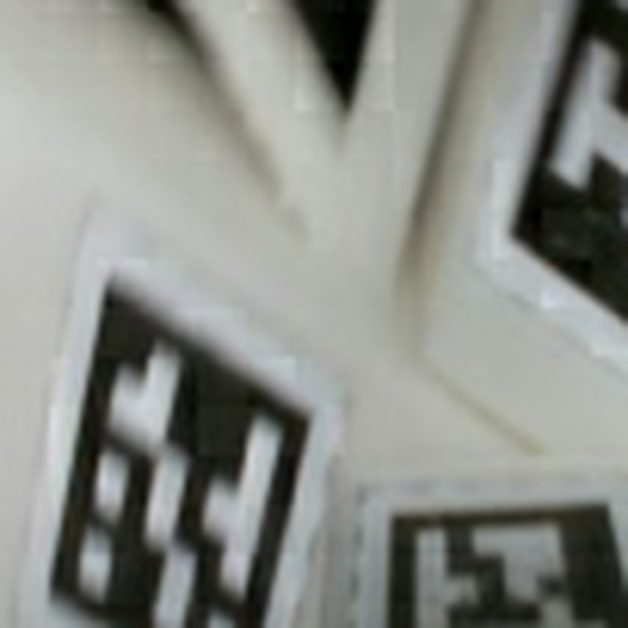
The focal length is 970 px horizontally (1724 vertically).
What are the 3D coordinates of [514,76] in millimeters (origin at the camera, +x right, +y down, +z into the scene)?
(18, -12, 86)

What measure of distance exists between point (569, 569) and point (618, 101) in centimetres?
2.6

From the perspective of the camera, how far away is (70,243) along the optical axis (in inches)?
3.66

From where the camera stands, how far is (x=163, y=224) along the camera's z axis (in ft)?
0.303

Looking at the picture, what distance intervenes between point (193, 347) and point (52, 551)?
1.9 centimetres

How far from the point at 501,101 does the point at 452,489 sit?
2.1 centimetres

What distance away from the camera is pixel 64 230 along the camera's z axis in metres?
0.093

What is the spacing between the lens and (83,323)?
9.4 cm

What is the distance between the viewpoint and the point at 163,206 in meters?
0.093

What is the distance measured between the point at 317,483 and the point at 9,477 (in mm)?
29

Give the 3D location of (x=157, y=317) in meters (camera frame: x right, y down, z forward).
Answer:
(-0.014, 0.000, 0.094)

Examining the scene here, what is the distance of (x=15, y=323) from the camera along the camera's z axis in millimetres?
95

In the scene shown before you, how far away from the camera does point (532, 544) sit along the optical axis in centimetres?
7.8

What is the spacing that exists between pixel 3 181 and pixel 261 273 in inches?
0.91

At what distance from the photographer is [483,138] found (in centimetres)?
8.8

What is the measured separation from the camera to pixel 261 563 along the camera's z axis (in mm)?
97

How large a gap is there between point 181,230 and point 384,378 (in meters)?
0.020

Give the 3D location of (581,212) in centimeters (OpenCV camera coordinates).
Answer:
(2.5, -0.5, 8.8)
